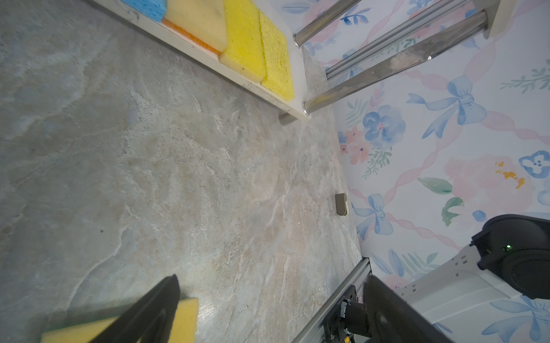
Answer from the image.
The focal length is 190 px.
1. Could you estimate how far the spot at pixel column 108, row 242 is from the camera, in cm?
The depth is 18.1 centimetres.
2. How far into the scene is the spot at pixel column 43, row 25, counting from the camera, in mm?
It's about 176 millimetres away.
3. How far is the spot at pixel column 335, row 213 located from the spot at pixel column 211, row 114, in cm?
The distance is about 45.7 centimetres.
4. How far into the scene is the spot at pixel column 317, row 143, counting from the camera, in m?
The spot at pixel column 317, row 143 sits about 0.587 metres away.
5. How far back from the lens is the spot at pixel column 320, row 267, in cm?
The camera is 46.3 centimetres from the spot at pixel column 320, row 267.
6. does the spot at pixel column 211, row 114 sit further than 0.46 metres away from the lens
No
